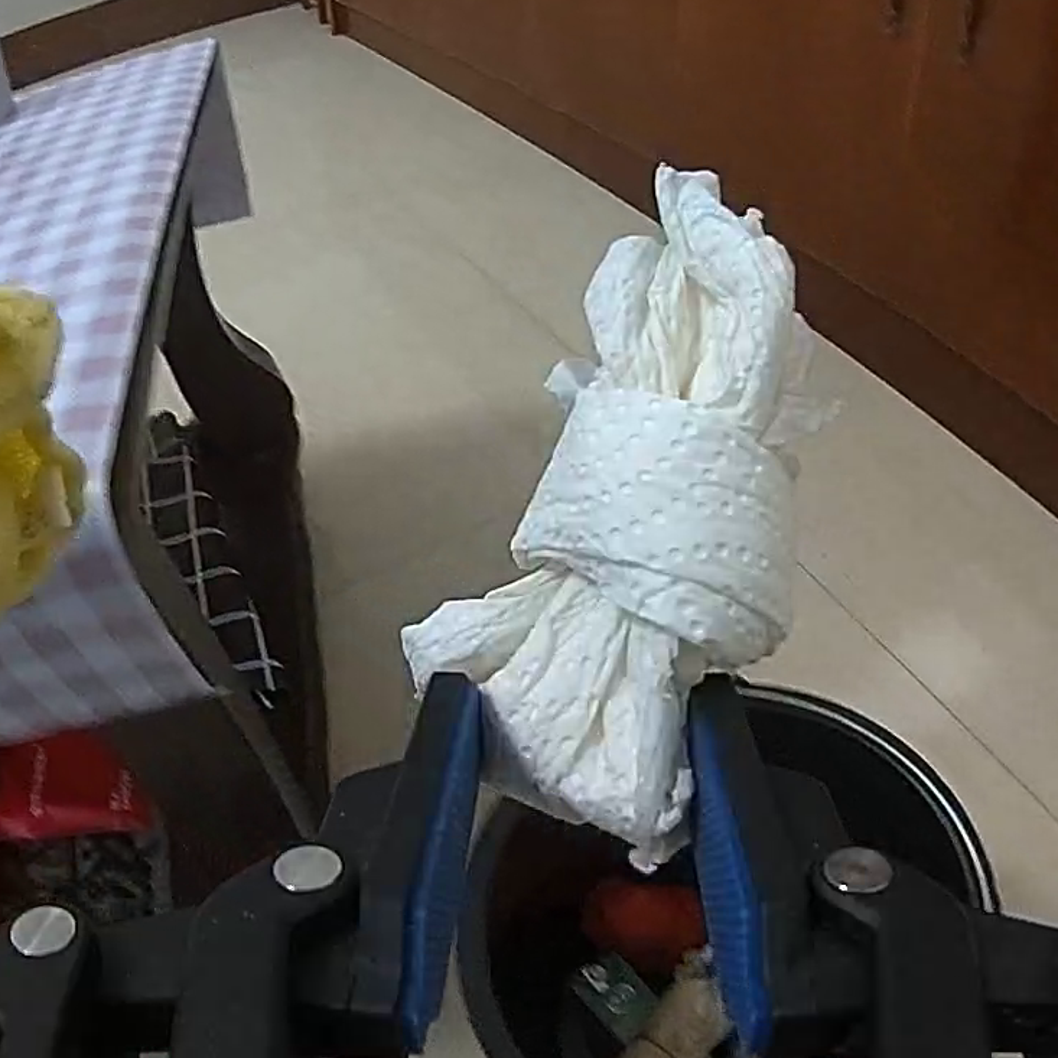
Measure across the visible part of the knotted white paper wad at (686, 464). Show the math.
Actual size ≈ 8.6 cm
Edges: (512, 796), (792, 264)
Size in pixels = √((792 - 512)² + (796 - 264)²) = 601 px
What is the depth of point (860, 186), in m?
0.874
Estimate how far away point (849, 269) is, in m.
0.943
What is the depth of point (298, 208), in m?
1.350
